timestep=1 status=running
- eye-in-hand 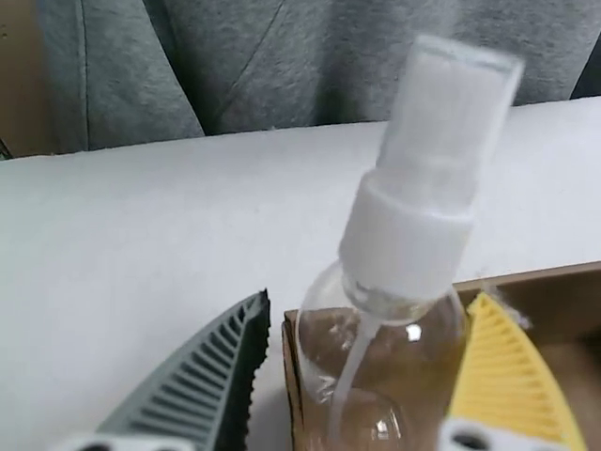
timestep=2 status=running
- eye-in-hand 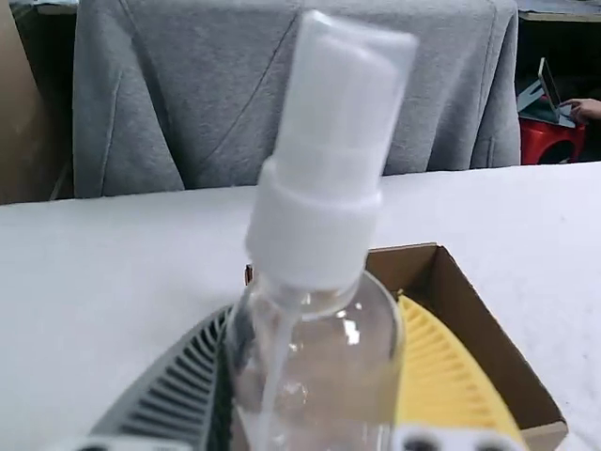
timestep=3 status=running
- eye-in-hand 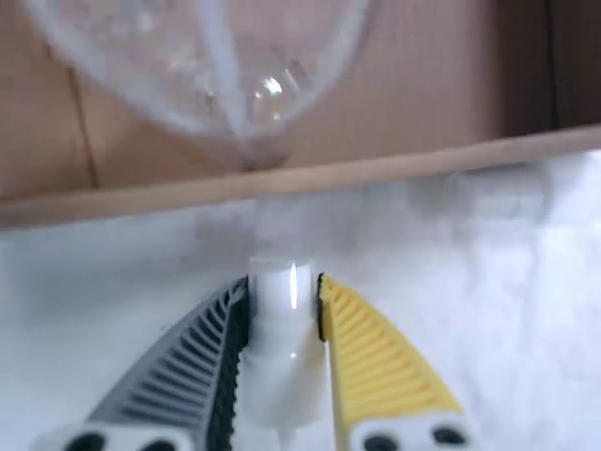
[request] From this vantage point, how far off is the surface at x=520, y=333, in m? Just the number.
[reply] 0.159
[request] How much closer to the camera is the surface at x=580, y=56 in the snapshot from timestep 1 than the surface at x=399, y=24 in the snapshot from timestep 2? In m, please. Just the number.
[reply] 0.099
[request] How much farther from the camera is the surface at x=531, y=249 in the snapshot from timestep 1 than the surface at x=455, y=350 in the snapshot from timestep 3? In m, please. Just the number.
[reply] 0.065
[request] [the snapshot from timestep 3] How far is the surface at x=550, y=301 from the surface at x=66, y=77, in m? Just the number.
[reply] 0.185
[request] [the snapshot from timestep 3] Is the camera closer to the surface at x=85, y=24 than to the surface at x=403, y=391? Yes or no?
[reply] No.
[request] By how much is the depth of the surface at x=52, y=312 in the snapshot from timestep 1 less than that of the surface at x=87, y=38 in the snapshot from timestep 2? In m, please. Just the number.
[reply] 0.206
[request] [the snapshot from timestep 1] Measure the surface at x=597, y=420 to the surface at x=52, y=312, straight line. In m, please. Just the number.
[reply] 0.225
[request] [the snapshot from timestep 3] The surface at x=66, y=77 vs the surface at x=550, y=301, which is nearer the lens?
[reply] surface at x=66, y=77
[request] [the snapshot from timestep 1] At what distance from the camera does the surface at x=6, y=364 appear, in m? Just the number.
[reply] 0.171
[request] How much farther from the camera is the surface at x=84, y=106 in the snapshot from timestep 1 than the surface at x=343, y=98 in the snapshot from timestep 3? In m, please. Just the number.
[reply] 0.166
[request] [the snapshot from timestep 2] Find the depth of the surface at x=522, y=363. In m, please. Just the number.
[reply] 0.244
